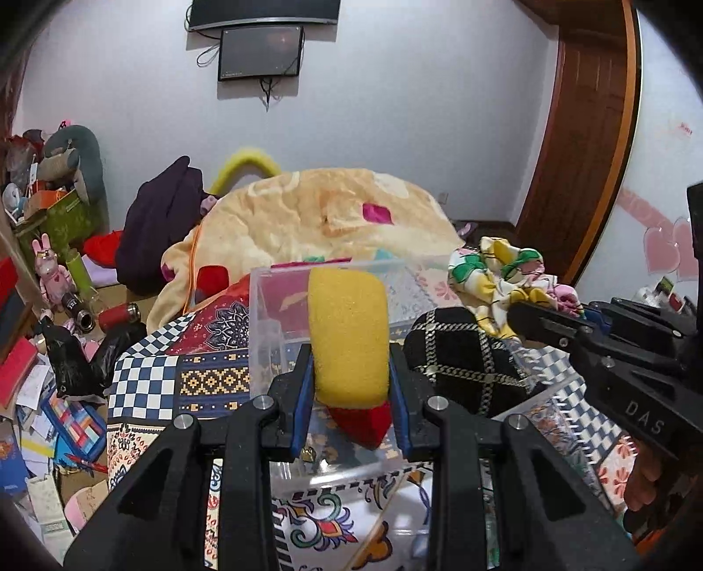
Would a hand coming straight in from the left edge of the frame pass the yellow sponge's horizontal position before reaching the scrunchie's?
Yes

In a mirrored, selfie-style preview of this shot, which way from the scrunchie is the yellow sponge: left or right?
Right

